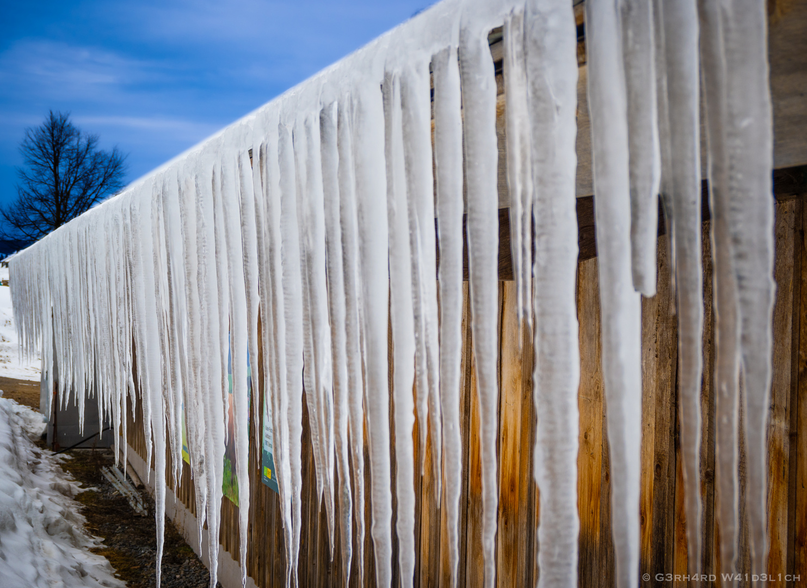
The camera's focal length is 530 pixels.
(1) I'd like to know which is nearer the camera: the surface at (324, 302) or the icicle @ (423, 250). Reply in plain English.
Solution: That's the icicle @ (423, 250).
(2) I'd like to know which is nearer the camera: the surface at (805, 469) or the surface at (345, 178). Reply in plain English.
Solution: That's the surface at (345, 178).
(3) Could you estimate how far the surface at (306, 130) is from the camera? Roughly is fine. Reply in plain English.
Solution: 1.8m.
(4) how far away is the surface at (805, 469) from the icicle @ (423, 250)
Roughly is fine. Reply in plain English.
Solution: It comes to 1.6m.
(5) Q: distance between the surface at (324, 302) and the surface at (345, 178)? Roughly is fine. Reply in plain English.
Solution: I get 0.4m.
